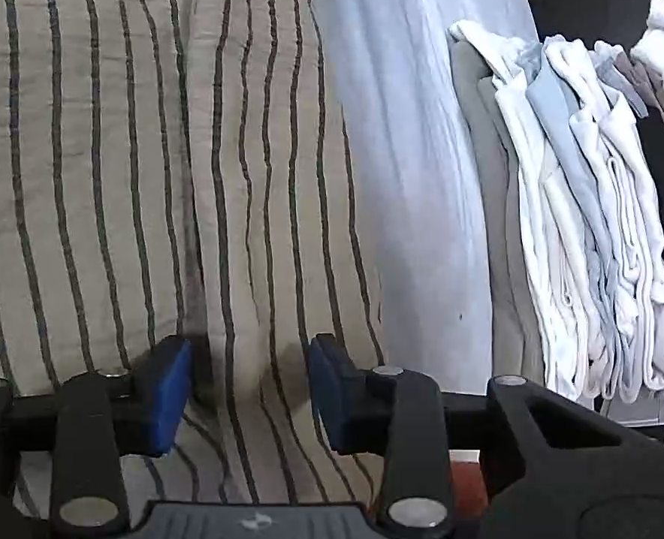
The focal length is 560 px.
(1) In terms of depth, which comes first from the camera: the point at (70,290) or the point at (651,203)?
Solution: point at (70,290)
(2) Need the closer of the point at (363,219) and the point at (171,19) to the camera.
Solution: point at (171,19)
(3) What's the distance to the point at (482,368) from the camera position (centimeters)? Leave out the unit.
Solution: 35.0
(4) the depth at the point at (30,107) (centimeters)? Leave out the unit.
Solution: 10.3
